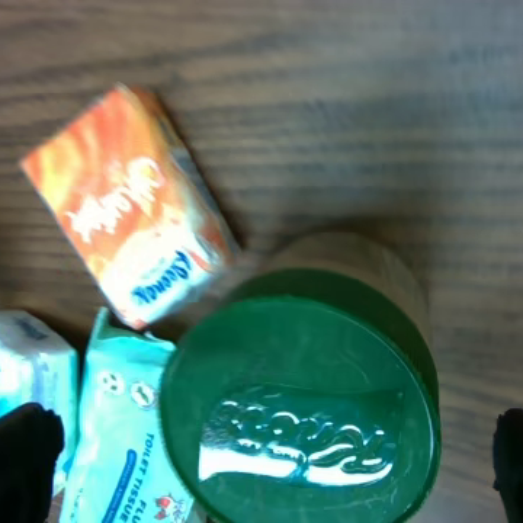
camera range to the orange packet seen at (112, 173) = 16 cm.
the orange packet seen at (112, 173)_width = 5 cm.
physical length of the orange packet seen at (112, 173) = 7 cm.
